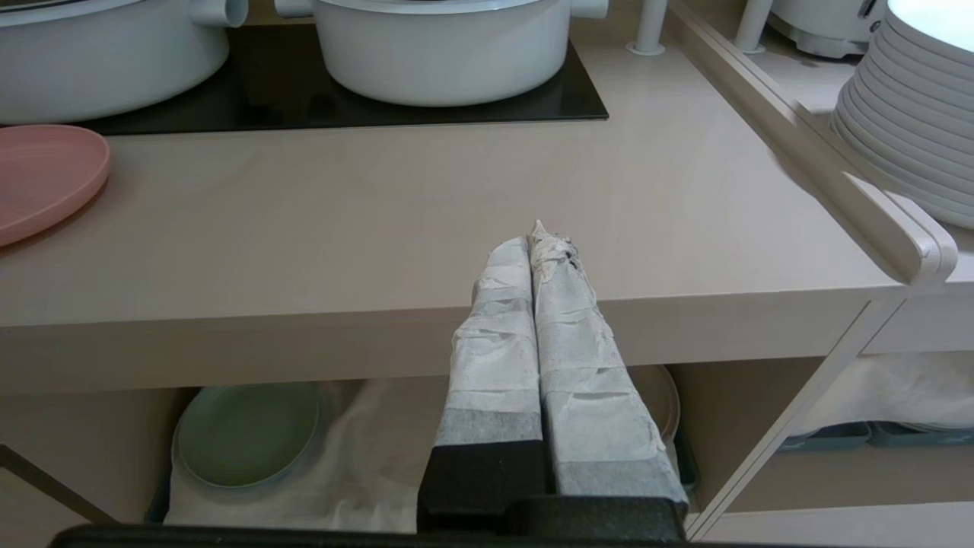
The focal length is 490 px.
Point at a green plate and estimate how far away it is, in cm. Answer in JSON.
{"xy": [247, 434], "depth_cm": 69.9}
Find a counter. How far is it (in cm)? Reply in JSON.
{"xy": [380, 214], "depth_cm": 40.8}
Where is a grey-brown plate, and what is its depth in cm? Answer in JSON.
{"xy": [663, 396], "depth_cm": 70.4}
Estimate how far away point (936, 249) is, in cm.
33.5
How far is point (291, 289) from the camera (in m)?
0.348
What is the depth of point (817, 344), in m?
0.398
